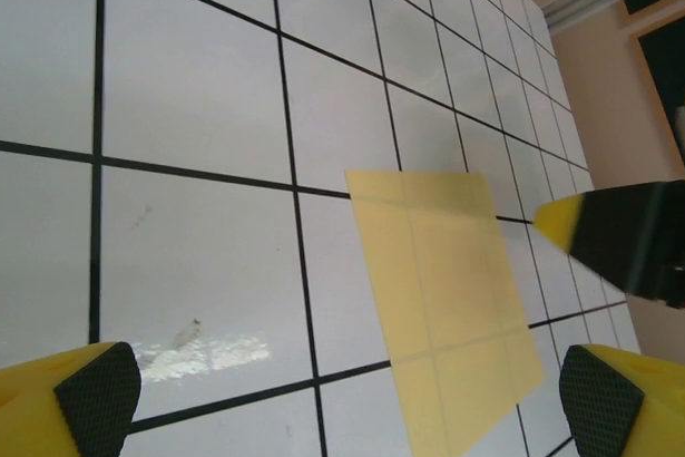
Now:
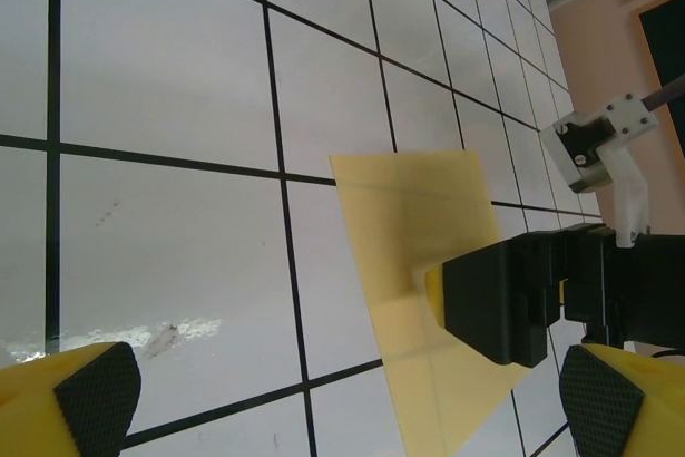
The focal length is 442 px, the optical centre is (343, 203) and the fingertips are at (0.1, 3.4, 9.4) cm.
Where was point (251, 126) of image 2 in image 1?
[266, 143]
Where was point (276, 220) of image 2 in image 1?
[289, 229]
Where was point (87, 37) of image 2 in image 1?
[125, 64]
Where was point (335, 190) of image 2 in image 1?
[347, 202]
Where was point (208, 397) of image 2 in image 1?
[226, 387]
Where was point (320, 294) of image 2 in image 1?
[330, 298]
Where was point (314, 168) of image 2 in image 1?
[324, 182]
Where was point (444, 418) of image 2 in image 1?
[450, 421]
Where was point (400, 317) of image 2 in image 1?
[408, 321]
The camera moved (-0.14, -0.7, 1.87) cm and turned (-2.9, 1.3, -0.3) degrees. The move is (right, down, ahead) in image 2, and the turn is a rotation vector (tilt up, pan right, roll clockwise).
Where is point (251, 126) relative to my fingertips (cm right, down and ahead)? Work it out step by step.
Match in image 1: (266, 143)
Lens distortion: small
Corrected for the turn = (266, 143) rotated by (2.9, -1.3, 0.3) degrees = (255, 119)
Disparity in y = 119 - 126 = -7 px, too small to triangulate
Depth ≈ 21.4 cm
Right of the camera = (x - centre x) × depth / focal length = (251 - 343) × 21.4 / 442 = -4.5 cm
Down from the camera = (y - centre y) × depth / focal length = (126 - 203) × 21.4 / 442 = -3.7 cm
From the fingertips = (right, down, depth) - fingertips = (-4.5, -3.7, 21.4) - (0.1, 3.4, 9.4) = (-4.6, -7.1, 12.0) cm
Between the fingers? no
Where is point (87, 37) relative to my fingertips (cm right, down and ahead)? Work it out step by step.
Match in image 1: (125, 64)
Lens distortion: small
Corrected for the turn = (125, 64) rotated by (2.9, -1.3, 0.3) degrees = (109, 36)
Disparity in x = 109 - 87 = 22 px
Pixels from centre = 109 - 343 = -234 px
Depth = (focal length × move right - pixels from centre × move ahead) / disparity = (442 × (-0.14) - (-234) × 1.87) / 22 = (-61.88 - (-437.58)) / 22 = 375.7 / 22 = 17.1 cm
Right of the camera = (x - centre x) × depth / focal length = (87 - 343) × 17.1 / 442 = -9.9 cm
Down from the camera = (y - centre y) × depth / focal length = (37 - 203) × 17.1 / 442 = -6.4 cm
From the fingertips = (right, down, depth) - fingertips = (-9.9, -6.4, 17.1) - (0.1, 3.4, 9.4) = (-10.0, -9.8, 7.7) cm
Between the fingers? no
